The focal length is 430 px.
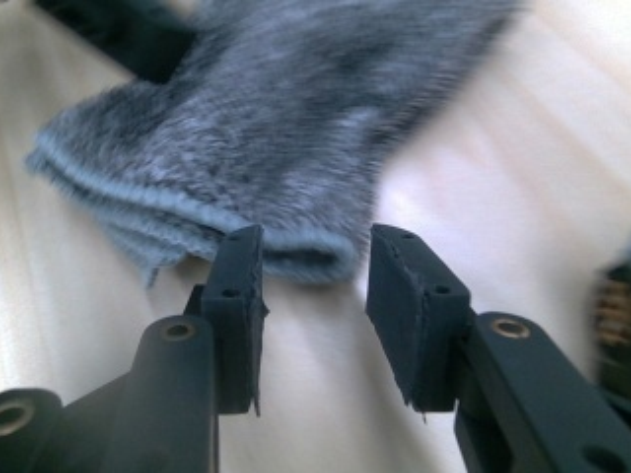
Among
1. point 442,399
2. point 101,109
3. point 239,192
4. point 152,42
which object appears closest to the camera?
point 442,399

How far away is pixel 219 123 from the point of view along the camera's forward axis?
0.471ft

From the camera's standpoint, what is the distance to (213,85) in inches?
6.05

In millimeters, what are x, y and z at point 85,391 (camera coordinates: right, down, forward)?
(-69, 47, 123)

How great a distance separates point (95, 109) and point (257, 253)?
0.104 m

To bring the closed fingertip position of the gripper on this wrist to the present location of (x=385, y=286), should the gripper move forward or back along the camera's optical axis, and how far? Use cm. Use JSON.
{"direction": "back", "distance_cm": 2.1}

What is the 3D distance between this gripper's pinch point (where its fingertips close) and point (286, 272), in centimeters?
1.2

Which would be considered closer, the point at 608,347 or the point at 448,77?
the point at 608,347

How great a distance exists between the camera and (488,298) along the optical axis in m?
0.132

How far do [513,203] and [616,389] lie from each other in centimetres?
6.3

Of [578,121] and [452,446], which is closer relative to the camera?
[452,446]

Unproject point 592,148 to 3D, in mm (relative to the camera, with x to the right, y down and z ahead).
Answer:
(93, -30, 153)

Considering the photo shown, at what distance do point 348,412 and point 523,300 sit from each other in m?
0.061

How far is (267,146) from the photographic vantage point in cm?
13.9

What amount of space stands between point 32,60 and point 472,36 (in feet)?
0.642

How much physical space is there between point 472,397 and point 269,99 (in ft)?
0.379

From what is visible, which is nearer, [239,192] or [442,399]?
[442,399]

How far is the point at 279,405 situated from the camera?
0.121 meters

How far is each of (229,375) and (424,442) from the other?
0.068 m

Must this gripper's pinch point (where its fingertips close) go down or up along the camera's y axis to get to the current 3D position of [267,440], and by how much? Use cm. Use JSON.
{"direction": "down", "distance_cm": 5.0}

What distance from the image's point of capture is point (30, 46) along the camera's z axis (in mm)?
196

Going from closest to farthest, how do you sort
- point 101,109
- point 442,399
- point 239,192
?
point 442,399 < point 239,192 < point 101,109

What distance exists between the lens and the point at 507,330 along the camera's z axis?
72 mm

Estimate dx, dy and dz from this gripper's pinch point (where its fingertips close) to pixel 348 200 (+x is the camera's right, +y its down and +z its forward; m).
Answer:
(0.010, -0.017, 0.017)

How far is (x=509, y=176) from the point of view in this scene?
0.491 ft

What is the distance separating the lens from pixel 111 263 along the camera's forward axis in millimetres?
143

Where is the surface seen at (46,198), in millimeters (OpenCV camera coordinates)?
(-104, -15, 157)
